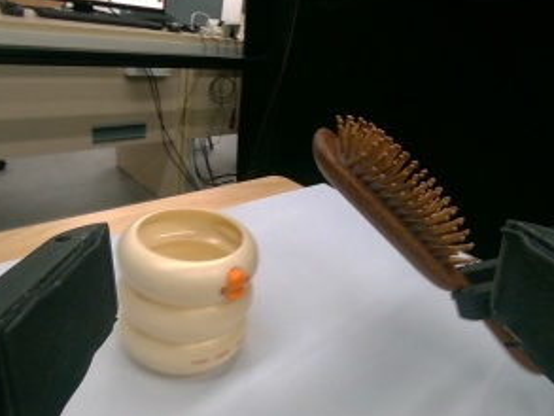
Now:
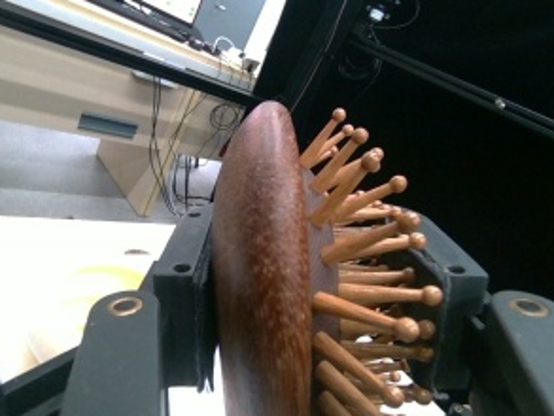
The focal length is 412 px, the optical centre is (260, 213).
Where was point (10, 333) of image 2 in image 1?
hidden
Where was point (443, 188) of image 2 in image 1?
[457, 84]
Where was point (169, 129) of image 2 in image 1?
[175, 117]
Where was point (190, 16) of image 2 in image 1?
[159, 2]
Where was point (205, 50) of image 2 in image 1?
[184, 30]
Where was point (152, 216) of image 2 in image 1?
hidden
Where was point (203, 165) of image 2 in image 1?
[217, 143]
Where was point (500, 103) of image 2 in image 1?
out of view
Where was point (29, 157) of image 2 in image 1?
[58, 187]
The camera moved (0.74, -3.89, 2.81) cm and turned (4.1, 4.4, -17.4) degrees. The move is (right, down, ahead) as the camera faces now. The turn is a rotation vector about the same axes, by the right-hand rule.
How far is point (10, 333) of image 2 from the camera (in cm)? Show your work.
Same point in image 1: hidden, so can't triangulate
Depth by eye ≈ 32.2 cm
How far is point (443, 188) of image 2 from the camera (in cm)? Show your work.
Same point in image 1: (457, 84)
Lens distortion: small
Corrected for the turn = (457, 84) rotated by (-4.1, -4.4, 17.4) degrees = (441, 176)
Shift in y = 176 - 188 = -12 px
Pixels from centre = 176 - 213 = -37 px
Depth = (focal length · move down - pixels from centre · move ahead) / shift = (412 · (-3.89) - (-37) · 2.81) / (-12) = (-1602.68 - (-103.97)) / (-12) = -1498.71 / (-12) = 124.9 cm
